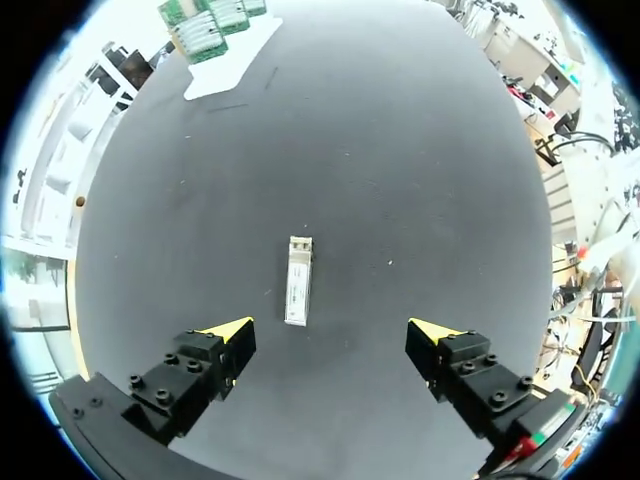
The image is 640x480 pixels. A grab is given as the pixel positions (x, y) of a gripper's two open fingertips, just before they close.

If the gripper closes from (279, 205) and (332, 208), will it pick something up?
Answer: No

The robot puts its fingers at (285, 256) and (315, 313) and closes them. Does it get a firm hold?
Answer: No

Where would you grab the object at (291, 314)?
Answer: [[271, 279], [327, 283]]

